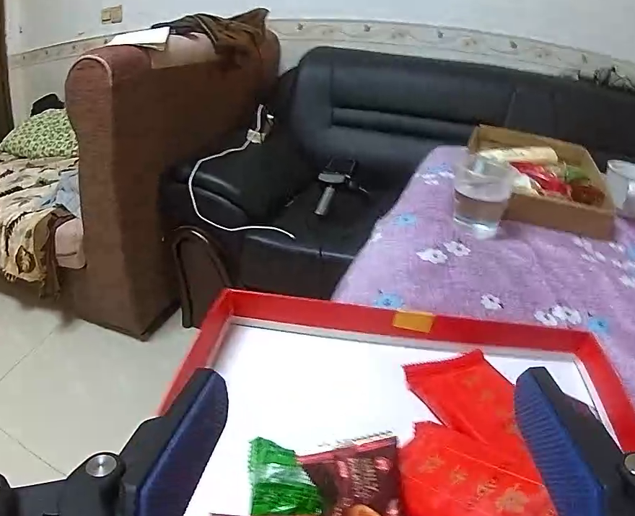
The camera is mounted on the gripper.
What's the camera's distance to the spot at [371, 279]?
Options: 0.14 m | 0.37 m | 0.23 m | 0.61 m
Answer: 0.37 m
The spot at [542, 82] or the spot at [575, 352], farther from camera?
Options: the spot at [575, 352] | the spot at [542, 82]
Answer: the spot at [542, 82]
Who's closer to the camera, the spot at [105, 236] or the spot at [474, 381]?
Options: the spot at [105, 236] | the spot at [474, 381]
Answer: the spot at [474, 381]
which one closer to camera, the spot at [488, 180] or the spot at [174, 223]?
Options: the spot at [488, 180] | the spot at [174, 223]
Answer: the spot at [488, 180]
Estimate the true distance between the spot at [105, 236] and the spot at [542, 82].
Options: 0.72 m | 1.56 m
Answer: 1.56 m
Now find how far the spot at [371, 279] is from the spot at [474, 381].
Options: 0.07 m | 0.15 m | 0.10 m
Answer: 0.15 m
